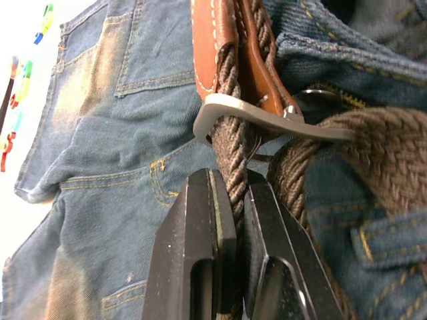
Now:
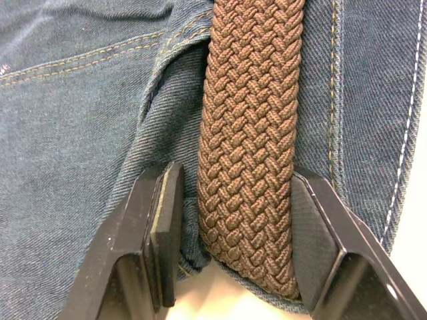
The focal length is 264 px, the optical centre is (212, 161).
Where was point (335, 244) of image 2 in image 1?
on the gripper
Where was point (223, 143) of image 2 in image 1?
moved
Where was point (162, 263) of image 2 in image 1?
on the gripper
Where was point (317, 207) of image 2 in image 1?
on the gripper
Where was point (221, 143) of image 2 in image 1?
moved
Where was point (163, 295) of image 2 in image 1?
on the gripper
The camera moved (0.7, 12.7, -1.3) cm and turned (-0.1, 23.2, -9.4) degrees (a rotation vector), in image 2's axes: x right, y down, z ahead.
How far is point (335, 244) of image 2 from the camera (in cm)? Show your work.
In image 1: it moves with the camera, so can't triangulate
Depth ≈ 6.0 cm
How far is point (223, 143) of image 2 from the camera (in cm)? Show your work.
In image 1: it moved, so can't triangulate
Depth ≈ 8.5 cm
